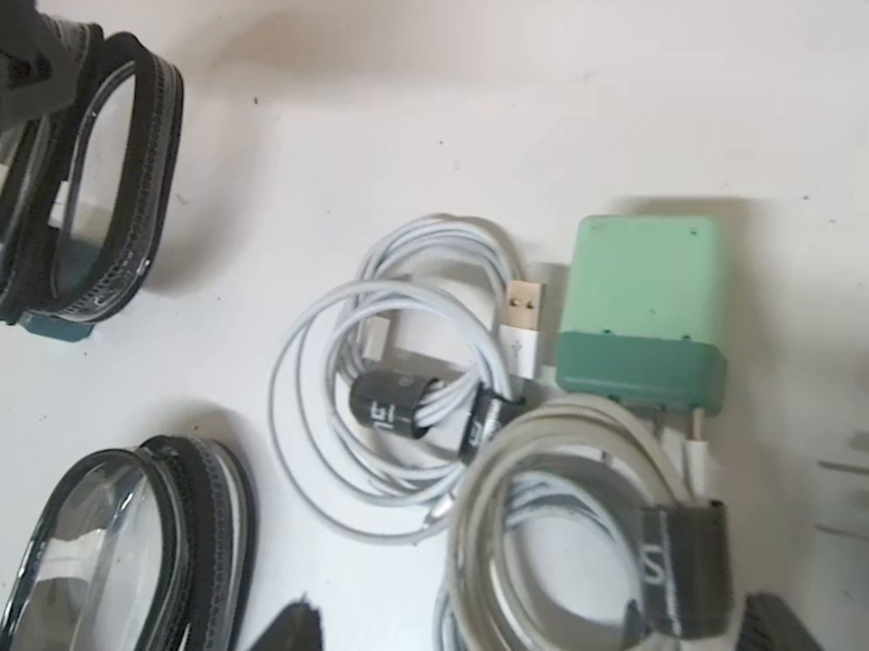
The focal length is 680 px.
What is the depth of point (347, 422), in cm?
23.1
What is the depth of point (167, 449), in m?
0.23
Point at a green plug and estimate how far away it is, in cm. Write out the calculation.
Position in the image: (647, 302)
Endpoints: (639, 408), (645, 215)
Apparent size = √((645 - 639)² + (408 - 215)²) = 193 px
Actual size ≈ 4.7 cm
Distance = focal length · actual size / apparent size = 680 · 4.7 / 193 = 16.6 cm
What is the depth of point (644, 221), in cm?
17.9
